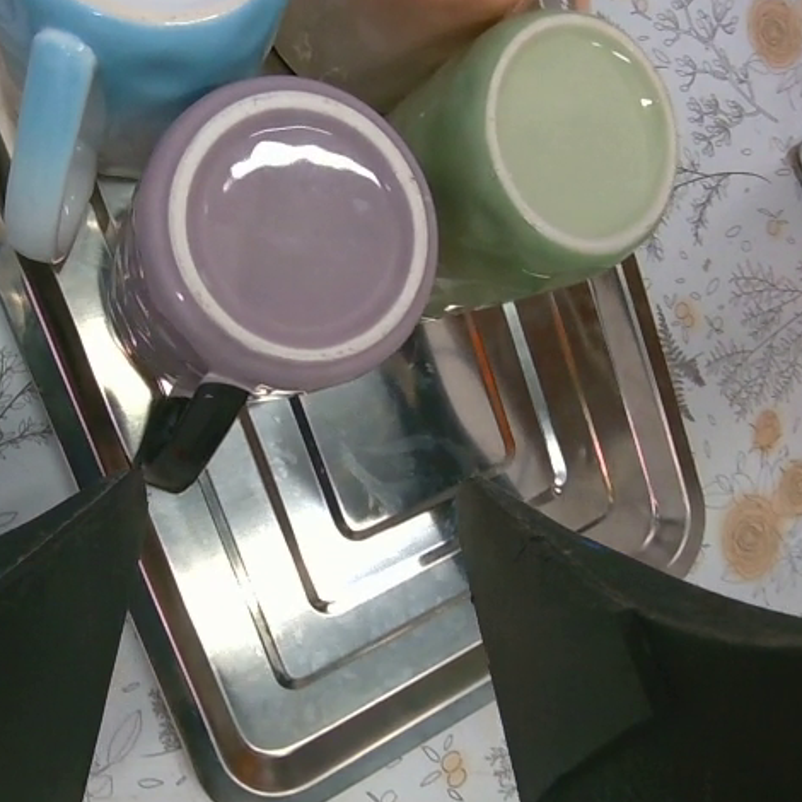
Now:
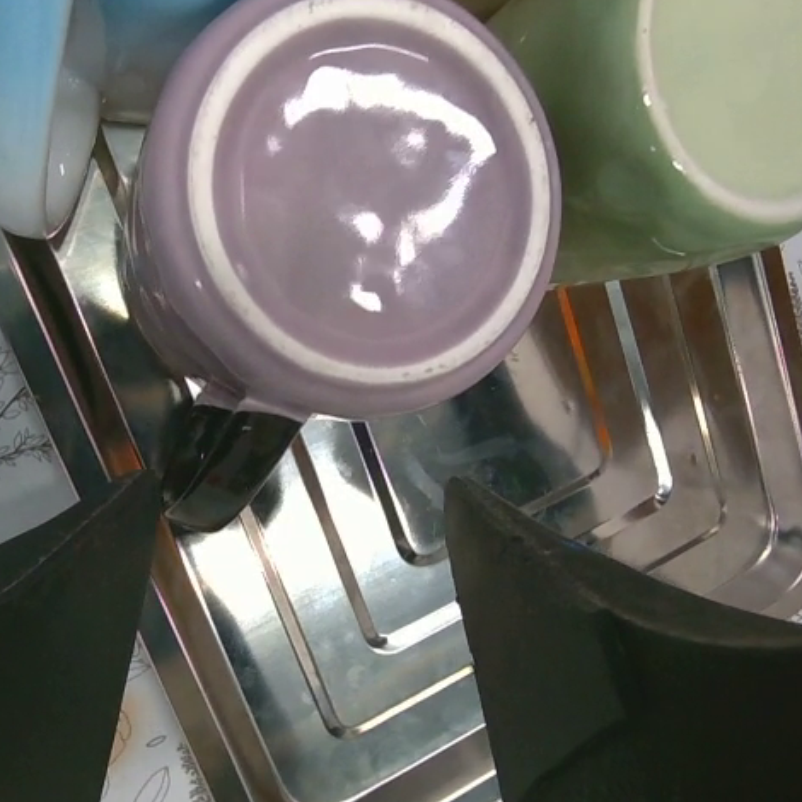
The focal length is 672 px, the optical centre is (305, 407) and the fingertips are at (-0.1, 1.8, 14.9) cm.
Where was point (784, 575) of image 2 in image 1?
[663, 556]
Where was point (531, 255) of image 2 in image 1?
[415, 271]
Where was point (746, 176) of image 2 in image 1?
[576, 222]
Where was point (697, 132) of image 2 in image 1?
[536, 191]
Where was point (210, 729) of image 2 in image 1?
[179, 677]
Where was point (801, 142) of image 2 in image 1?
[611, 198]
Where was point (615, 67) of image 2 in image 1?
[473, 146]
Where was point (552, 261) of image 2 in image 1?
[431, 277]
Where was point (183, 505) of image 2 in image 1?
[155, 469]
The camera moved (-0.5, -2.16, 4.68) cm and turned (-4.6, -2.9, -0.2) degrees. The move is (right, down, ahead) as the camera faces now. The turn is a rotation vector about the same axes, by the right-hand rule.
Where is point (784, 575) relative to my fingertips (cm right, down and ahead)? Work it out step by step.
Same point in image 1: (663, 556)
Lens distortion: small
Without the rotation = (663, 556) rotated by (4.6, 2.9, 0.2) degrees = (702, 505)
Shift in x = 702 - 784 = -82 px
Pixels from centre = 702 - 305 = 397 px
Depth = (focal length · move right - pixels from centre · move ahead) / shift = (672 · (-0.5) - 397 · 4.68) / (-82) = (-336 - 1857.96) / (-82) = -2193.96 / (-82) = 26.8 cm
Right of the camera ≈ 19.4 cm
Down from the camera ≈ 6.8 cm
From the fingertips = (right, down, depth) - fingertips = (19.4, 6.8, 26.8) - (-0.1, 1.8, 14.9) = (19.5, 5.0, 11.9) cm
If I closed now, would that point be between the fingertips? no
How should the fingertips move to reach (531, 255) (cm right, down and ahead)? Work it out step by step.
Same point in image 1: (415, 271)
Lens distortion: small
Without the rotation = (415, 271) rotated by (4.6, 2.9, 0.2) degrees = (453, 213)
Shift in x = 453 - 531 = -78 px
Pixels from centre = 453 - 305 = 148 px
Depth = (focal length · move right - pixels from centre · move ahead) / shift = (672 · (-0.5) - 148 · 4.68) / (-78) = (-336 - 692.64) / (-78) = -1028.64 / (-78) = 13.2 cm
Right of the camera = (x - centre x) · depth / focal length = (531 - 305) · 13.2 / 672 = 4.4 cm
Down from the camera = (y - centre y) · depth / focal length = (255 - 407) · 13.2 / 672 = -3.0 cm
From the fingertips = (right, down, depth) - fingertips = (4.4, -3.0, 13.2) - (-0.1, 1.8, 14.9) = (4.5, -4.8, -1.7) cm
If I closed now, would that point be between the fingertips? no
